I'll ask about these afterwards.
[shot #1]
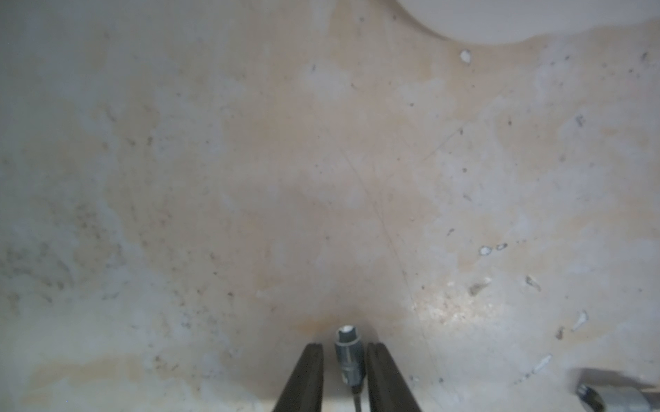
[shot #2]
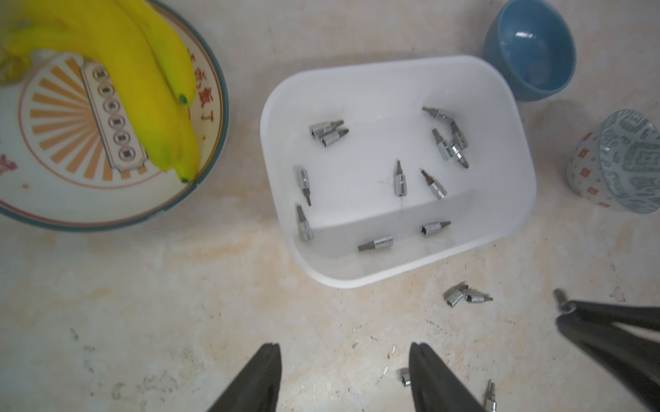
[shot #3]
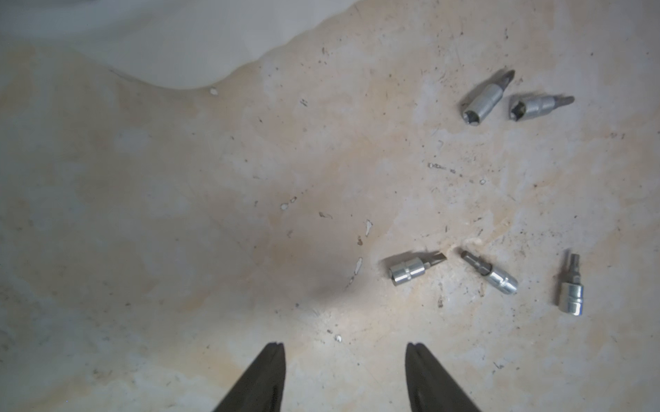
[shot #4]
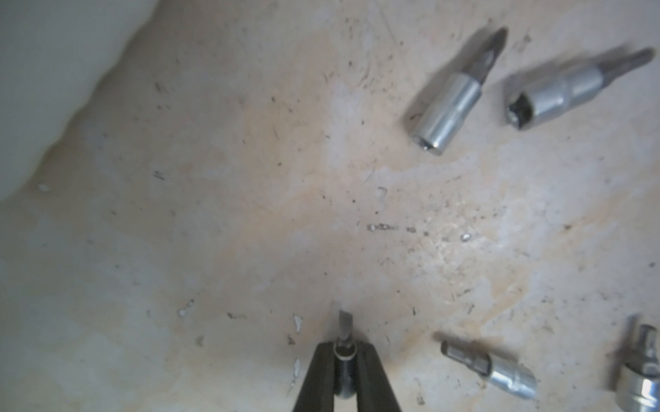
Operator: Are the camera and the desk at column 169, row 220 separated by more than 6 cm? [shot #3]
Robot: Yes
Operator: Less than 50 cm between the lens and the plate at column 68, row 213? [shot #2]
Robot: Yes
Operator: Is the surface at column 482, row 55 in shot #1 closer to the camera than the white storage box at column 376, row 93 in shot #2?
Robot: Yes
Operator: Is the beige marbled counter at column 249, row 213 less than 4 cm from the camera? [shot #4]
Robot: No
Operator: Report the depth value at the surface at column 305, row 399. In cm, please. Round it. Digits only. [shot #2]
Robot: 21
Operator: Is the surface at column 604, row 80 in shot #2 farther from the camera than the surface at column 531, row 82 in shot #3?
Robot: Yes
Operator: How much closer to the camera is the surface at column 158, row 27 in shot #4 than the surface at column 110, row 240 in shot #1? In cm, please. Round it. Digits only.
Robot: 2
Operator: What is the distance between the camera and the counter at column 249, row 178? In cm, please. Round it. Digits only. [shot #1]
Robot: 8
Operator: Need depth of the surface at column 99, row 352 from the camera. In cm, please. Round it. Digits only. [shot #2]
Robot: 19
